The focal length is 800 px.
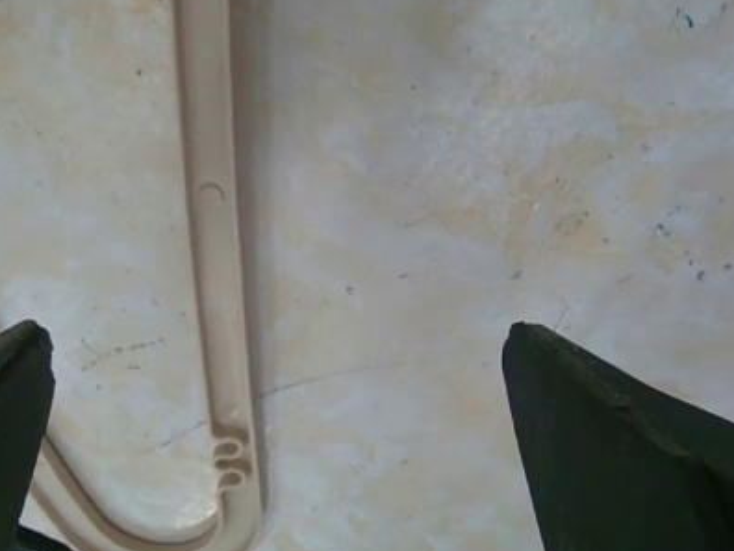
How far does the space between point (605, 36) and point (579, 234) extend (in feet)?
0.191

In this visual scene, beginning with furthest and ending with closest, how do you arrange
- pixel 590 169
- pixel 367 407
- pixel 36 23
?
1. pixel 367 407
2. pixel 590 169
3. pixel 36 23

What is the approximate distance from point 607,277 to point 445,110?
7.3 centimetres

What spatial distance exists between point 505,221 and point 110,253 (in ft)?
0.393

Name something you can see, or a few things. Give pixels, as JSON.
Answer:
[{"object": "loose hanger", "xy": [201, 54]}]

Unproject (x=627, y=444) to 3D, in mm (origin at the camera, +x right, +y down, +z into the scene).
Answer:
(31, 20, 101)

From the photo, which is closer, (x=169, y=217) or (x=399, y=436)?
(x=169, y=217)

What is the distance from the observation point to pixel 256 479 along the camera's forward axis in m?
0.285

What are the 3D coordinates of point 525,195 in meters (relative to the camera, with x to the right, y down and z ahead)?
(0.045, -0.023, 0.234)

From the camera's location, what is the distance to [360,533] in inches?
11.91

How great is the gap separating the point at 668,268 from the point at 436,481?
10.8 centimetres

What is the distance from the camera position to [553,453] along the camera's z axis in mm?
129

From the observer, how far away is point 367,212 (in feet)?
0.775

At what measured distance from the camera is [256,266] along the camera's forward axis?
24.5cm

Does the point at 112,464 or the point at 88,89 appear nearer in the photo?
the point at 88,89

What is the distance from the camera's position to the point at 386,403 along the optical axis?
10.70 inches

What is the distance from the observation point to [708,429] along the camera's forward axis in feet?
0.328

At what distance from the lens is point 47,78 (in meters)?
0.214
